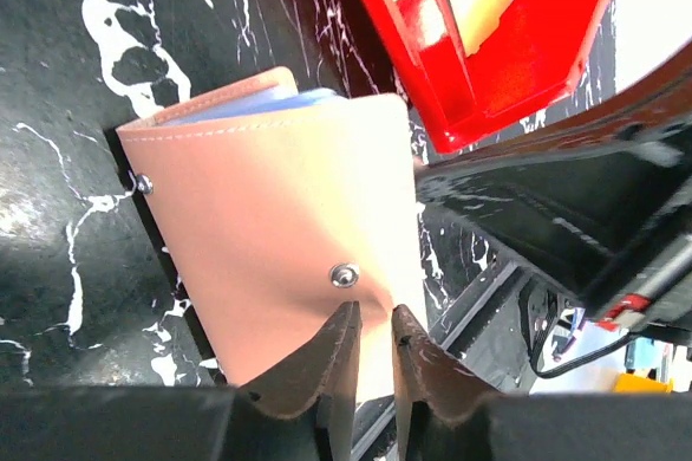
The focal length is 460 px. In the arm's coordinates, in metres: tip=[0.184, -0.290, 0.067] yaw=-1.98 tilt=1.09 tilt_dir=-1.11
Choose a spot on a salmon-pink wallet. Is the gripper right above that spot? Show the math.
Salmon-pink wallet: pixel (266, 200)
Going straight down, the gripper lands at: (368, 313)
Error right in the image ≈ -0.028 m
Error up in the image ≈ 0.037 m
Image right, in the arm's axes = (cos(yaw), sin(yaw)) = (cos(-1.98), sin(-1.98)) = (-0.398, -0.917)
Image up, in the arm's axes = (-sin(yaw), cos(yaw)) = (0.917, -0.398)
Move = error right × image right + error up × image up = -0.028 × (-0.398, -0.917) + 0.037 × (0.917, -0.398) = (0.045, 0.011) m
New position = tip + move = (0.184, -0.290) + (0.045, 0.011) = (0.229, -0.279) m
Length of the move = √(0.045² + 0.011²) = 0.046 m
Lined up (within 0.02 m)? 0.046 ≥ 0.02, so no
